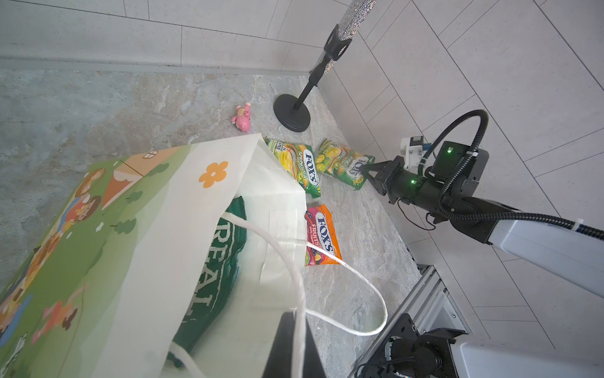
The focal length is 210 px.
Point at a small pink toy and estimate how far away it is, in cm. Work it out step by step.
Location: (240, 120)
Edges: (240, 106), (240, 129)
Size in the image = 129 - 106 = 23 px
Actual size ~ 5.6 cm
Depth = focal length * actual size / size in the image = 210 * 5.6 / 23 = 51.1 cm
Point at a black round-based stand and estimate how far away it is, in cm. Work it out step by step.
Location: (294, 118)
Edges: (276, 99), (307, 127)
Size in the image = sqrt((307 - 276)**2 + (127 - 99)**2) = 42 px
Actual size ~ 11.6 cm
Depth = focal length * actual size / size in the image = 210 * 11.6 / 42 = 58.0 cm
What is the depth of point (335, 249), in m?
0.485
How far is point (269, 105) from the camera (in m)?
0.591
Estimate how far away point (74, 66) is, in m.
0.381
